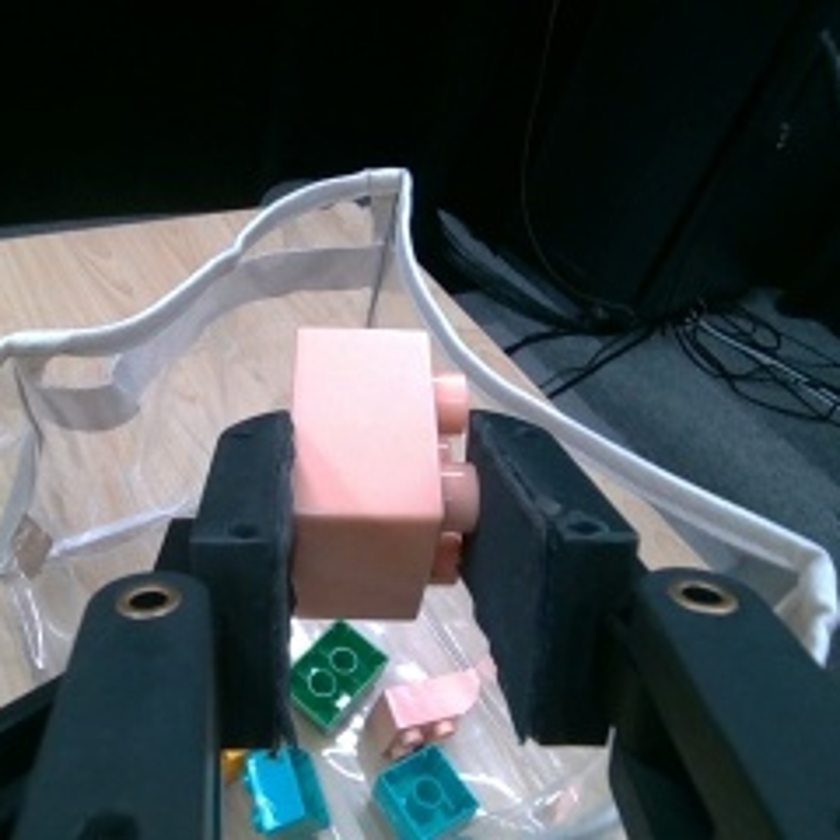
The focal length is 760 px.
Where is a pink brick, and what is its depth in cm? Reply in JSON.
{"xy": [369, 463], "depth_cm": 9.7}
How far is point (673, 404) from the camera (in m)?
1.631
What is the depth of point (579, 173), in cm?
155.5
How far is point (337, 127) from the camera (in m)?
1.419
